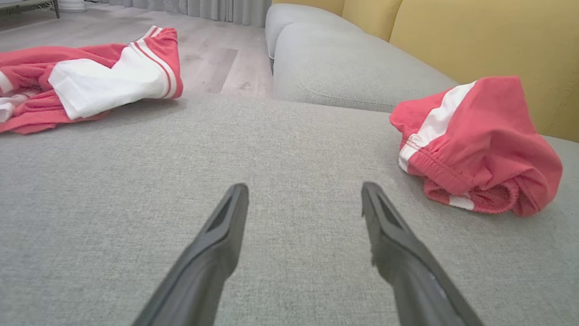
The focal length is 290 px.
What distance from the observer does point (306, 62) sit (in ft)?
2.615

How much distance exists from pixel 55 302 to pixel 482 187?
12.09 inches

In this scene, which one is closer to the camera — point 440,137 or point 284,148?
point 440,137

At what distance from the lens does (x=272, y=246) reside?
19.3 centimetres

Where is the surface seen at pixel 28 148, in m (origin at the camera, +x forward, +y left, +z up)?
(0.254, 0.229, 0.013)

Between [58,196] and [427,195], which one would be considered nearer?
[58,196]

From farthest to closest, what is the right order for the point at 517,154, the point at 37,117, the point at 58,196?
the point at 37,117, the point at 517,154, the point at 58,196

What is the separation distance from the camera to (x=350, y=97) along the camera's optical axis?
63.3 centimetres

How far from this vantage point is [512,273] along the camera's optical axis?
19.8cm

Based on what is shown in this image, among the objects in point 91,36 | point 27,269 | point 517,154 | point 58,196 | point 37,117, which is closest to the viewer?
point 27,269

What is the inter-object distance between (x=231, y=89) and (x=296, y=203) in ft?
4.528

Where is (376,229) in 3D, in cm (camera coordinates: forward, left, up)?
(8.5, -2.6, -2.0)

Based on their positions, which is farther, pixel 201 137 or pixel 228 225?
pixel 201 137

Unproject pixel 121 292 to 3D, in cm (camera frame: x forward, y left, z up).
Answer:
(15.9, 9.2, -7.1)

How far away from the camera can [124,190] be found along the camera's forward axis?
21.9cm

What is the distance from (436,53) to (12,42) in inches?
90.27

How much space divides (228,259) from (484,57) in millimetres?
1067

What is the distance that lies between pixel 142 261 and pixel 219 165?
0.346 feet

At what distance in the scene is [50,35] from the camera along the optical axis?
189.2cm

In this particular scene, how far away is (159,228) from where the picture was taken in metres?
0.195

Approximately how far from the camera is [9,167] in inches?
9.01

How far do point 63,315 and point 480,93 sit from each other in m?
0.343

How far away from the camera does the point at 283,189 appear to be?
0.789 feet
